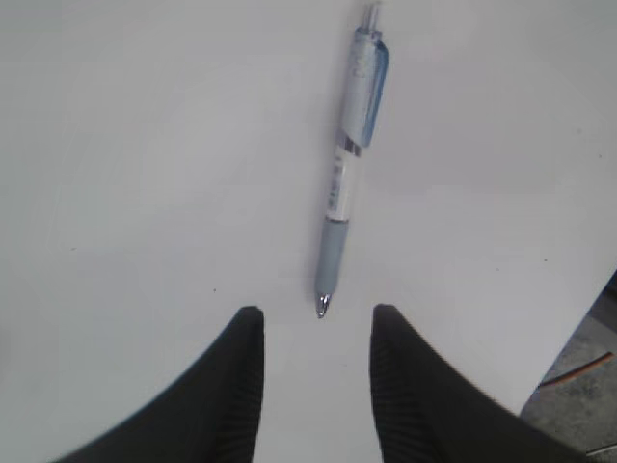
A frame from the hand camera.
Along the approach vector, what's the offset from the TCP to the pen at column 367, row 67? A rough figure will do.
Looks like 11 cm.
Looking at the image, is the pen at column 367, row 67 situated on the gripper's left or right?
That's right.
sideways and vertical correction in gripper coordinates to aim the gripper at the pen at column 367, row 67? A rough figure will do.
Move the gripper 2 cm right and 6 cm up.
